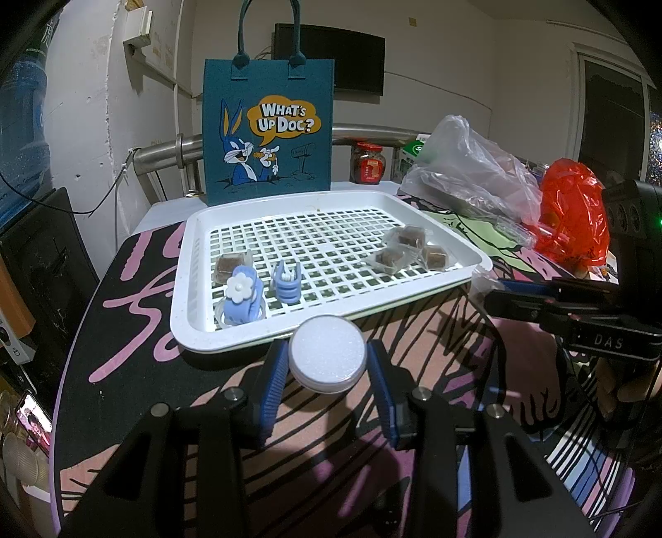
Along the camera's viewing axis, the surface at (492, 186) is 41.9cm out.
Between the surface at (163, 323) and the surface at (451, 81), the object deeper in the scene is the surface at (451, 81).
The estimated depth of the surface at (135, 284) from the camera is 23.4cm.
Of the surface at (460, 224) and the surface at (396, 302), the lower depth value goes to the surface at (396, 302).
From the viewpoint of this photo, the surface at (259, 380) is 8.6cm away.
